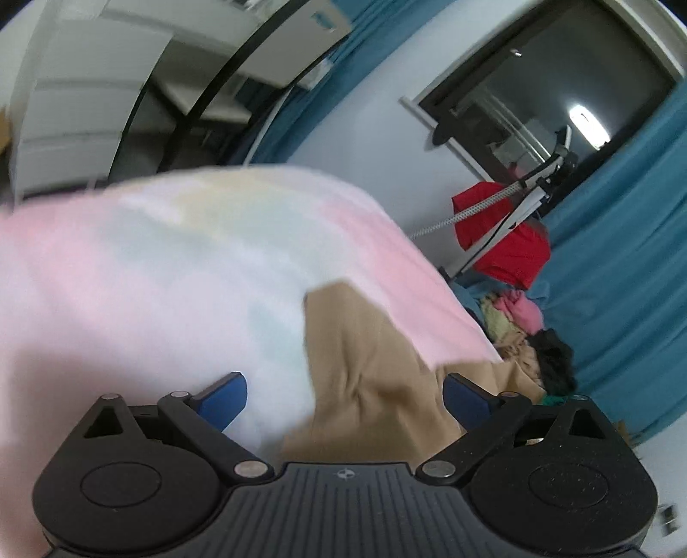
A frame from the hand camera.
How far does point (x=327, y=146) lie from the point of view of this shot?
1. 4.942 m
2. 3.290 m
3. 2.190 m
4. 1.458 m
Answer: 4
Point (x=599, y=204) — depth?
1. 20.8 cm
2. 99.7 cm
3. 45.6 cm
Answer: 2
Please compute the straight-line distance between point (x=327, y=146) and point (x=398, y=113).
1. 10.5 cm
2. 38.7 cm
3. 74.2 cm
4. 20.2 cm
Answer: 2
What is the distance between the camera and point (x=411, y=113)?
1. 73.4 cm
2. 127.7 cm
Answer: 2
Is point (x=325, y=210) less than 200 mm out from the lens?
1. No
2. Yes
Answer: 1
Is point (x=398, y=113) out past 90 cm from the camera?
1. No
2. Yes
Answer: 2
